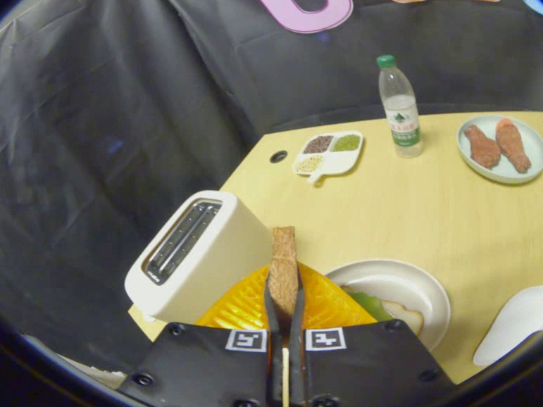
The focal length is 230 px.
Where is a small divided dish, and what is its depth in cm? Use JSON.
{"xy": [327, 155], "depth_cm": 52.7}
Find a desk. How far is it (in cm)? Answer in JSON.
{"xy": [434, 218], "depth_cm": 30.4}
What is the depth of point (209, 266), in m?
0.233
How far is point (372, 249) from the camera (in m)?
0.320
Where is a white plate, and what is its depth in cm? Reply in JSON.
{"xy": [401, 279], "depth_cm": 24.1}
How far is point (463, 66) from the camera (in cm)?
40.8
